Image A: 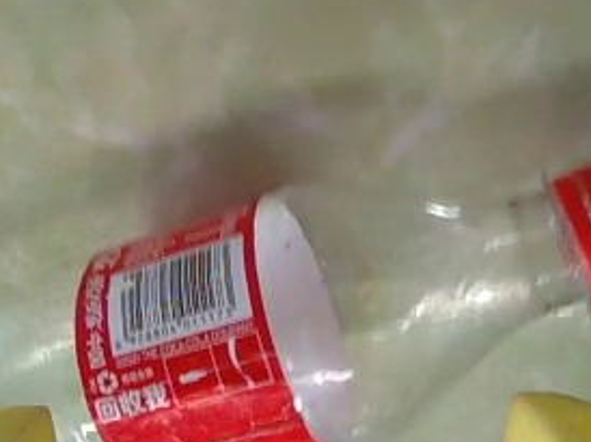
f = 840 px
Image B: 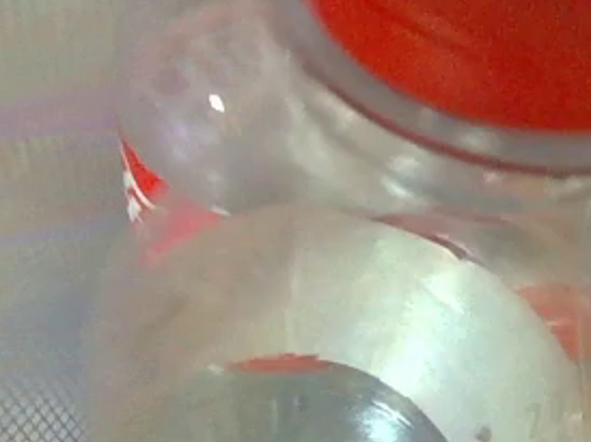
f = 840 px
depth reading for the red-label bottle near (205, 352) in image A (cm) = 18
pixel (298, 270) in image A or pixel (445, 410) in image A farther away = pixel (445, 410) in image A
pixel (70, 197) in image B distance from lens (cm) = 18
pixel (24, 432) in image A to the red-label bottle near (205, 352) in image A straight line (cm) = 10
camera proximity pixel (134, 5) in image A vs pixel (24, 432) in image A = pixel (24, 432) in image A
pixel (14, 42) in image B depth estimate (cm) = 15
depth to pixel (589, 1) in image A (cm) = 20
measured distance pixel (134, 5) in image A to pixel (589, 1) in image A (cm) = 12
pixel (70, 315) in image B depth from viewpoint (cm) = 19
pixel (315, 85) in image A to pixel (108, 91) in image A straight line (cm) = 6
